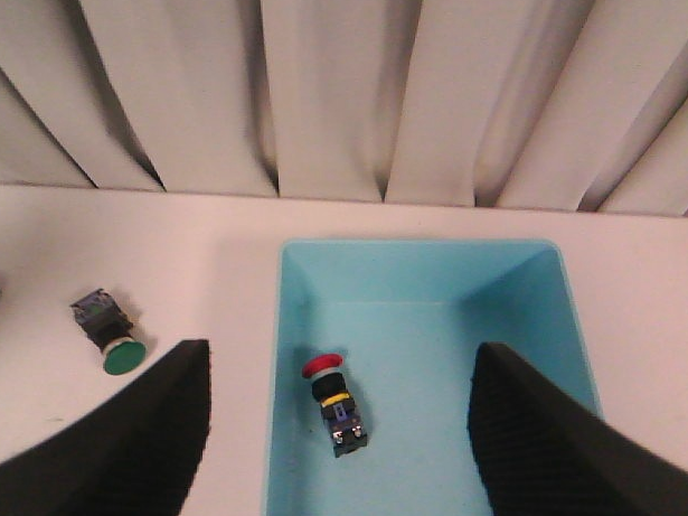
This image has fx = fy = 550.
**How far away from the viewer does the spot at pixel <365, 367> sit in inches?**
The camera is 20.0 inches from the spot at pixel <365, 367>.

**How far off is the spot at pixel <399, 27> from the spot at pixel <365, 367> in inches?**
Around 11.5 inches, point to point.

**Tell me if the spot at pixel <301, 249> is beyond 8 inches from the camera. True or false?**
true

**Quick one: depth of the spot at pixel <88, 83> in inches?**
Close to 18.4 inches.

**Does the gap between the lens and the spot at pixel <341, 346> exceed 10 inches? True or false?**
true

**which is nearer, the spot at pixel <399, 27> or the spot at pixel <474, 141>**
I'd say the spot at pixel <399, 27>.

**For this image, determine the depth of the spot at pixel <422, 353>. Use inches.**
Estimated at 20.3 inches.

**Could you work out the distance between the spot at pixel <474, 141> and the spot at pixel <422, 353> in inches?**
Close to 7.9 inches.

